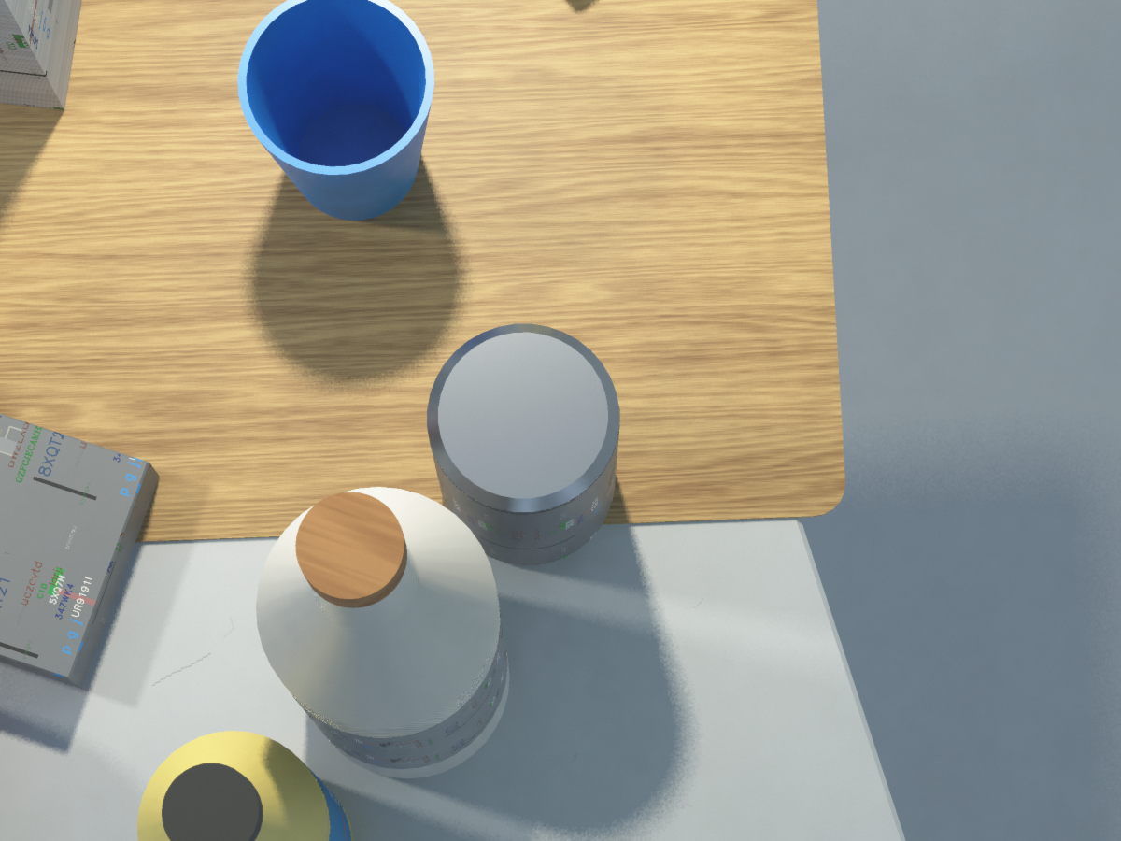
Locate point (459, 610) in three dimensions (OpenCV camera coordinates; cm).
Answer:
(-3.1, 5.8, 89.4)

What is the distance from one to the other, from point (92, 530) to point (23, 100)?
17.8 centimetres

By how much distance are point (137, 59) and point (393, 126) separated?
0.105m

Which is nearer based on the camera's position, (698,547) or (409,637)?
(409,637)

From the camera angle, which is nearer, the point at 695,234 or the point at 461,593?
the point at 461,593

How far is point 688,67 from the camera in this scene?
1149 mm

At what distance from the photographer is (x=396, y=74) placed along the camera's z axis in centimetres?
109.9

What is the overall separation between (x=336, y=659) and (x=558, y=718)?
0.230m

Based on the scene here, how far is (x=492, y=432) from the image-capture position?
3.262 ft

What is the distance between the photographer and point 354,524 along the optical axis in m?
0.808

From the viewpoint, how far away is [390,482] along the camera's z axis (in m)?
1.115

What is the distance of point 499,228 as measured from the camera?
113.6 cm

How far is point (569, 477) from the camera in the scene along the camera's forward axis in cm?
99.1

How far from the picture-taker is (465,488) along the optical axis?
0.993 m

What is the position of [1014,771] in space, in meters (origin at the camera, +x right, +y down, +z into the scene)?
(0.314, 0.243, 2.023)

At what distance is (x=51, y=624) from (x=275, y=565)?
7.65 inches

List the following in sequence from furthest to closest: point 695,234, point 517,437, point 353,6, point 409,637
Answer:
point 695,234 → point 353,6 → point 517,437 → point 409,637
